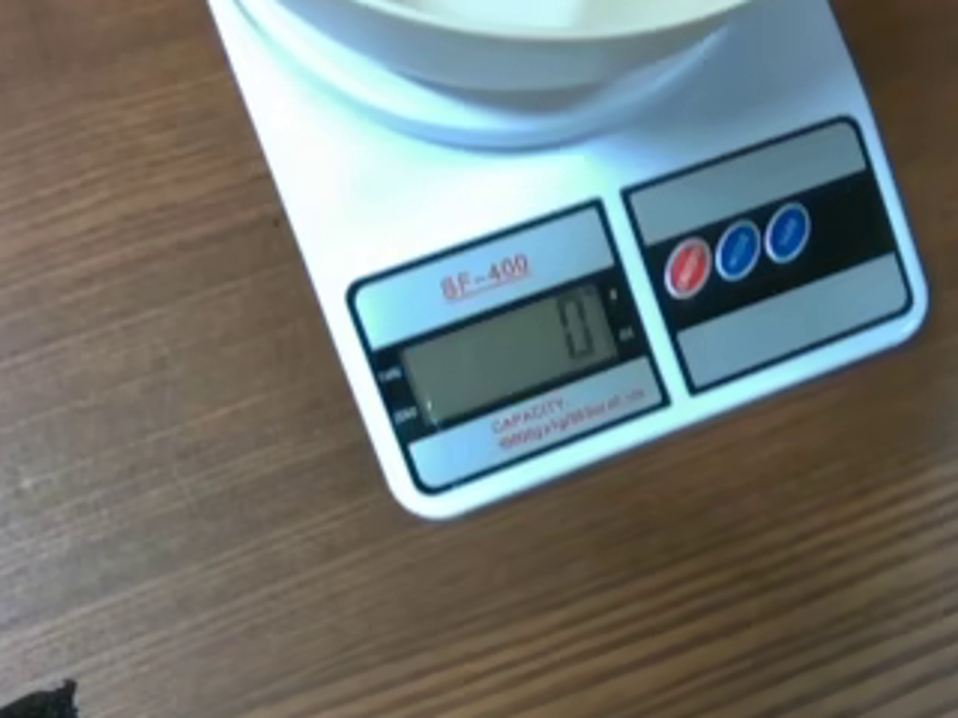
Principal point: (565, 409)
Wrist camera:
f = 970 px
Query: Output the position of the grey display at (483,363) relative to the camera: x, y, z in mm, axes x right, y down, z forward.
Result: -19, -11, 239
